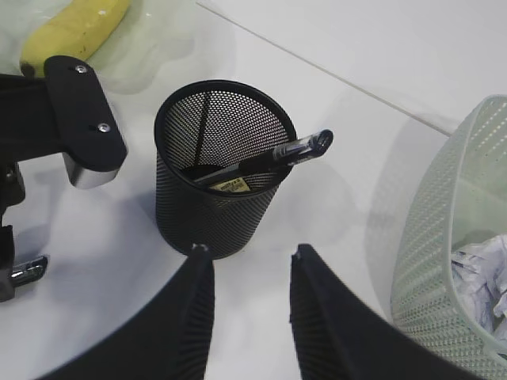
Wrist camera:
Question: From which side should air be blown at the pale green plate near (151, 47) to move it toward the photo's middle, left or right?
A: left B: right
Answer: A

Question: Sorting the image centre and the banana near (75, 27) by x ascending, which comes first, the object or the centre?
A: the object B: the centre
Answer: A

